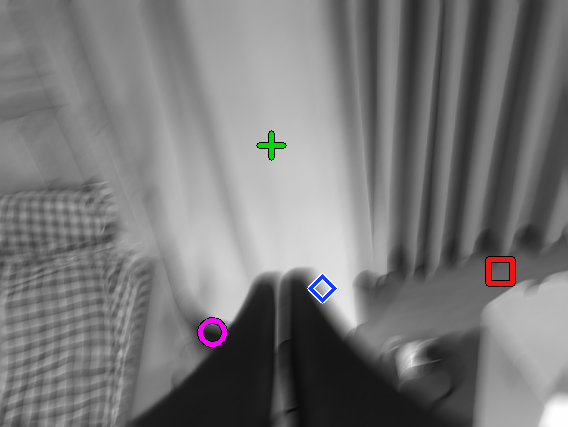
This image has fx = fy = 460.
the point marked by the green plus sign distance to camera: 922 mm
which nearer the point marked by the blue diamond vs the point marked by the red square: The point marked by the blue diamond
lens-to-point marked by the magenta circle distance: 1270 mm
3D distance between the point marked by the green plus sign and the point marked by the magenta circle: 598 mm
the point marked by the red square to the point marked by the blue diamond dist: 586 mm
